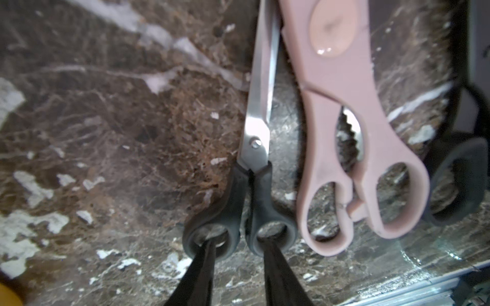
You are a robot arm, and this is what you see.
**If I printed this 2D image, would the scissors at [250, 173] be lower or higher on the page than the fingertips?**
Higher

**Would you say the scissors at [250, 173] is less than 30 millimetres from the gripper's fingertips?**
No

